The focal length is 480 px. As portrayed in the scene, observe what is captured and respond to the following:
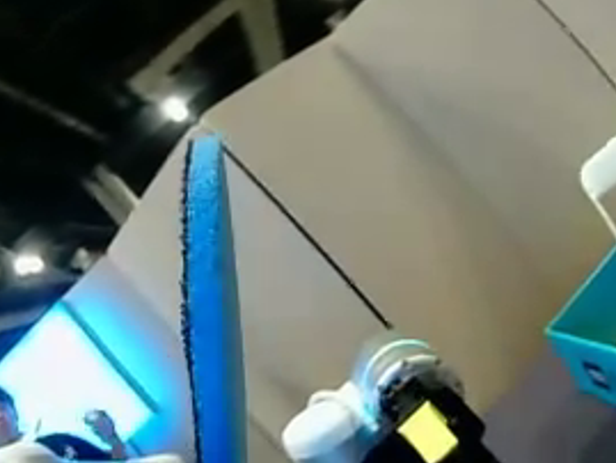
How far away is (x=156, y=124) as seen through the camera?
5.308 m

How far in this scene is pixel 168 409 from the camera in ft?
6.394

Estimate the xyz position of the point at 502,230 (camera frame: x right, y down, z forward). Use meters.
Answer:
(0.836, -0.025, 1.951)

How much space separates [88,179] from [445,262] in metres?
4.578

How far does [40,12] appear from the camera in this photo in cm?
310.2

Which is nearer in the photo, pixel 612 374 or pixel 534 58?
pixel 612 374

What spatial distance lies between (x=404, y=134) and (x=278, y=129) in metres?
0.531

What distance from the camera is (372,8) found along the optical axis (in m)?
1.929

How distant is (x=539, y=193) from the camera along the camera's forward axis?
1895mm

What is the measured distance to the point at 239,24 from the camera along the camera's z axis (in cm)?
508.3

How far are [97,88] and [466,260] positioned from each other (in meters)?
3.946

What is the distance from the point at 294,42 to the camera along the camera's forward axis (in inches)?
213.49

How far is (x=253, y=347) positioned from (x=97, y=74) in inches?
138.52

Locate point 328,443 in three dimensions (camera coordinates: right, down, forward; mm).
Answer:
(27, 224, 480)

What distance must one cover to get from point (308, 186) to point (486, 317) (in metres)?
0.862

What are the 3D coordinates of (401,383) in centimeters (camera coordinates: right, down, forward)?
(9.4, 14.4, 44.4)

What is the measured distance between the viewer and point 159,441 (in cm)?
189.2

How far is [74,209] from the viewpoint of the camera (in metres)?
5.217

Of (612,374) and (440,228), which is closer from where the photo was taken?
(612,374)

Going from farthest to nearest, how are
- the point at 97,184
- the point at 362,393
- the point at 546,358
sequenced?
the point at 97,184 → the point at 546,358 → the point at 362,393

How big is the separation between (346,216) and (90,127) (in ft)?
12.798

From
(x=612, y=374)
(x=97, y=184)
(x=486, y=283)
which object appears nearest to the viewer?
(x=612, y=374)

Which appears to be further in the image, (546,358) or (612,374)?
(546,358)
